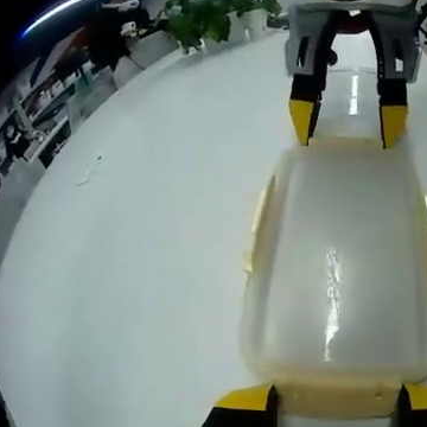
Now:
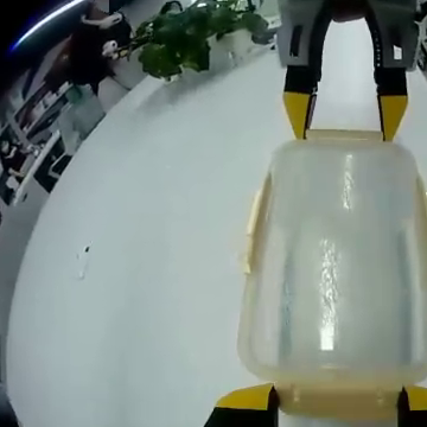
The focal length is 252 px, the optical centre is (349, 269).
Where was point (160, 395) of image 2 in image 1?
[139, 237]
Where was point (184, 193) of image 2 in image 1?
[206, 100]
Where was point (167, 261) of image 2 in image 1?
[184, 135]
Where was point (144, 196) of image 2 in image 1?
[165, 111]
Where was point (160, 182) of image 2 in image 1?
[183, 100]
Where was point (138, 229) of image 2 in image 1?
[156, 128]
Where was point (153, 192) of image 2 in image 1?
[175, 107]
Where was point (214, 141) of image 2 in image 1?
[235, 73]
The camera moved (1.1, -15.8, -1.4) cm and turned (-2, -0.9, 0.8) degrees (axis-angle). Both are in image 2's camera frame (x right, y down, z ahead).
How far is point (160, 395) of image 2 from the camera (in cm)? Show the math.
Match in image 1: (139, 237)
Lens distortion: too large to triangulate
Depth ≈ 17.7 cm
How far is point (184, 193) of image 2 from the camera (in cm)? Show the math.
Match in image 1: (206, 100)
Lens distortion: too large to triangulate
Depth ≈ 27.8 cm
